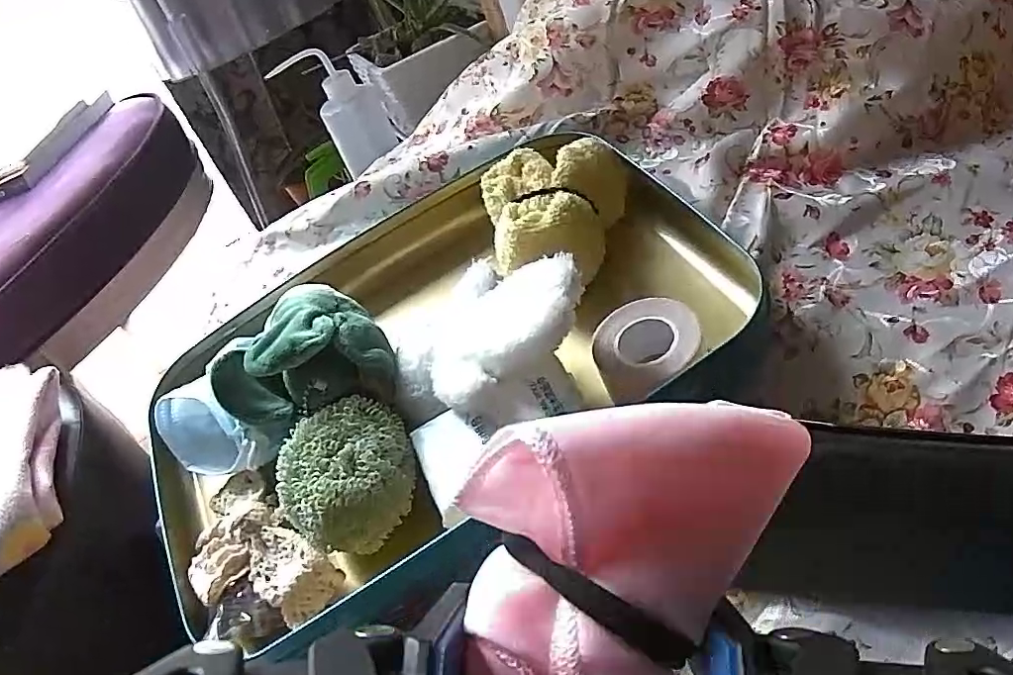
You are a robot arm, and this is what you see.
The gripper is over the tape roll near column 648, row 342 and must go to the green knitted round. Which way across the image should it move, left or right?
left
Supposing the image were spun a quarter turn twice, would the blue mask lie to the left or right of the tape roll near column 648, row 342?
right
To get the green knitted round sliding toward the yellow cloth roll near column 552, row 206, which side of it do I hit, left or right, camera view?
left
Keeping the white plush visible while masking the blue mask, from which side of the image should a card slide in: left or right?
left
